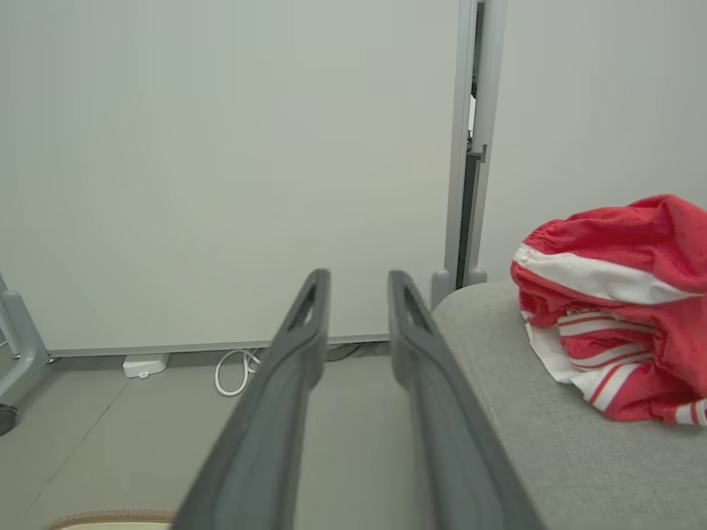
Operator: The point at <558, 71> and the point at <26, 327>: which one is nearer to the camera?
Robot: point at <558, 71>
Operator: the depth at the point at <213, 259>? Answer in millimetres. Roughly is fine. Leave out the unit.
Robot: 758
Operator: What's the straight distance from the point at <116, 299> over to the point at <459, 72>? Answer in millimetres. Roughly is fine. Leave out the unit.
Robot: 834
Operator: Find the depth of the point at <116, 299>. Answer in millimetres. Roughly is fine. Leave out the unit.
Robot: 796
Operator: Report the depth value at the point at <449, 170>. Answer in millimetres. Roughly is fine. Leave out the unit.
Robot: 686
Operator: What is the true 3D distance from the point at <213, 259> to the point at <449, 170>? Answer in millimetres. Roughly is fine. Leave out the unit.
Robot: 510
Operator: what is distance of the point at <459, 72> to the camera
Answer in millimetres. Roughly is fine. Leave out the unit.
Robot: 613
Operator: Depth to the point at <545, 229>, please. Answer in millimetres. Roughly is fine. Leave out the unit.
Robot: 332
